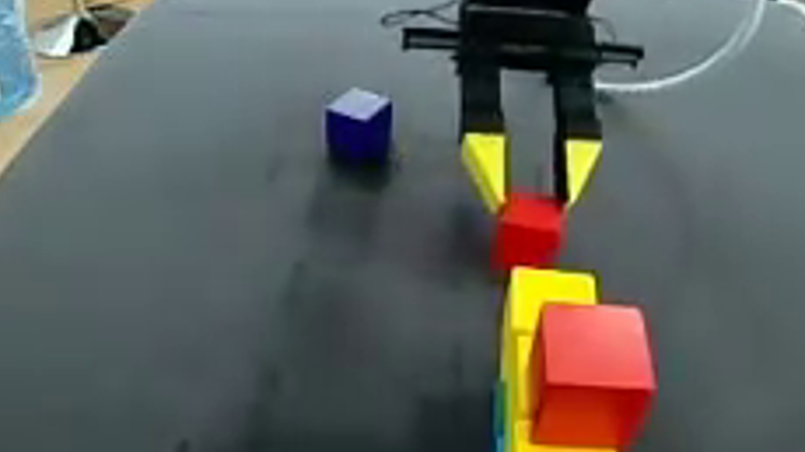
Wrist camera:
Suppose this photo were printed on window glass so it reads correctly from indoors. Seen from outdoors, is the purple cube seen at 358,117 to the right or left of the red cube seen at 593,387?
=> right
For the purple cube seen at 358,117 and the red cube seen at 593,387 to be equally far from the camera by moving only the red cube seen at 593,387, should the red cube seen at 593,387 go away from the camera or toward the camera?
=> away from the camera
To crop this photo so the red cube seen at 593,387 stays in but the purple cube seen at 358,117 is cut off, which side should I trim from, left or right?
=> left
